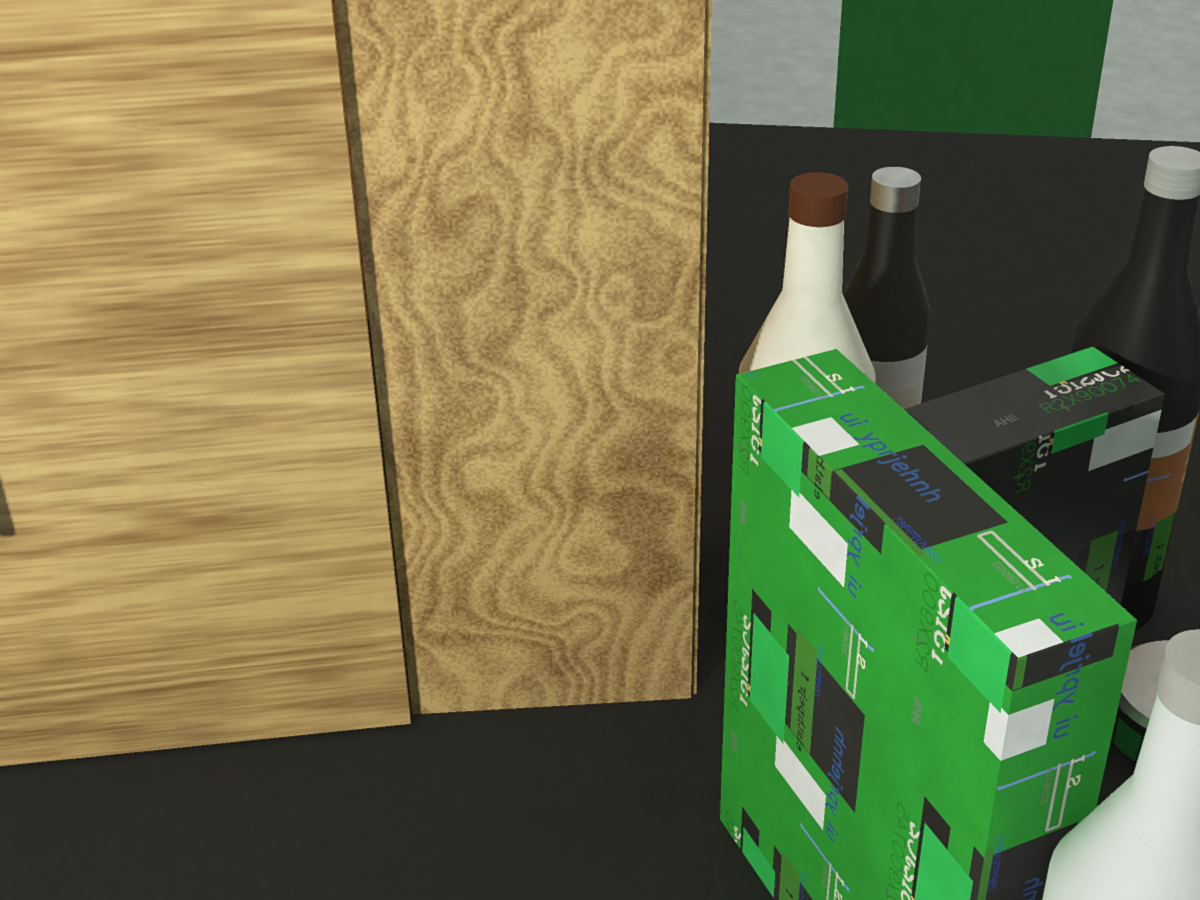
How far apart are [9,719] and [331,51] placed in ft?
1.414

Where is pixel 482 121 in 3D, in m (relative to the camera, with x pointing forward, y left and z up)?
(0.769, 0.054, 0.152)

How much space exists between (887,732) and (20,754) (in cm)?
51.4

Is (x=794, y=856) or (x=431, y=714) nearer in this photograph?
(x=794, y=856)

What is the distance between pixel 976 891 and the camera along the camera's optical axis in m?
0.653

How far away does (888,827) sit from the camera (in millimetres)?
712

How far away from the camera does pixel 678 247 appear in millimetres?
813

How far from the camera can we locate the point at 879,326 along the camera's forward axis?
1059 millimetres

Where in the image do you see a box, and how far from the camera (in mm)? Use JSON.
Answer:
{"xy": [899, 657], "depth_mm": 664}

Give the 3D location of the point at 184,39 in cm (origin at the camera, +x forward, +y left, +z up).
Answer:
(72.2, 18.1, 17.8)

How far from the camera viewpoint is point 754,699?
815mm

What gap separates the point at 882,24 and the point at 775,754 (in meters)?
2.089

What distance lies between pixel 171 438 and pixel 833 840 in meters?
0.379

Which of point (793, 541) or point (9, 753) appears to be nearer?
point (793, 541)

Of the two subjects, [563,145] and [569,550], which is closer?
[563,145]

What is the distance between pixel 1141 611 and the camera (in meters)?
1.019

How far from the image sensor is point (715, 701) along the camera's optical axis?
980 millimetres

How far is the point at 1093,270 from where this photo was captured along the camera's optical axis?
140.6 cm
